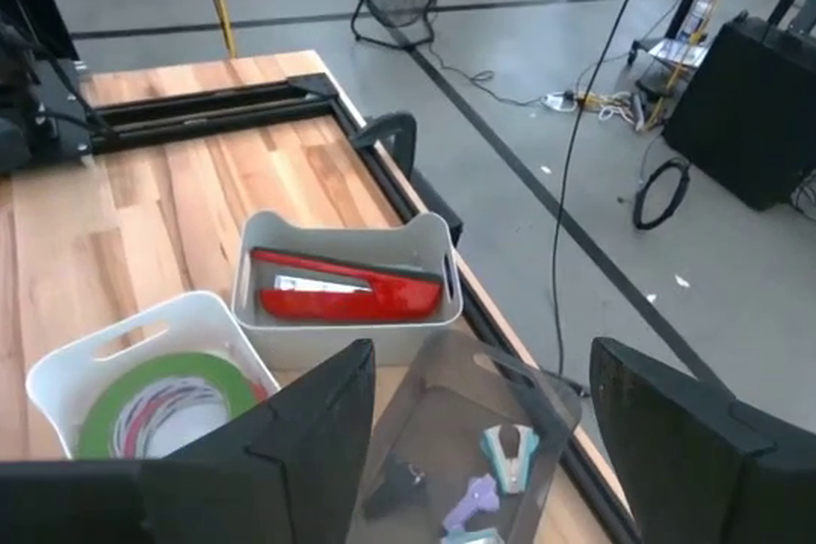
<question>Would pushing the red stapler to the left, as seen from the camera, move it toward the purple staple remover?</question>
<answer>No</answer>
<question>In the camera's image, would moving the purple staple remover straight to the left head it toward the red stapler?</question>
<answer>Yes</answer>
<question>Reading the image from its top edge downward, does the purple staple remover come before the red stapler?</question>
<answer>No</answer>
<question>Moving your eyes upward from the bottom of the picture, which do you hit first: the red stapler or the purple staple remover?</question>
<answer>The purple staple remover</answer>
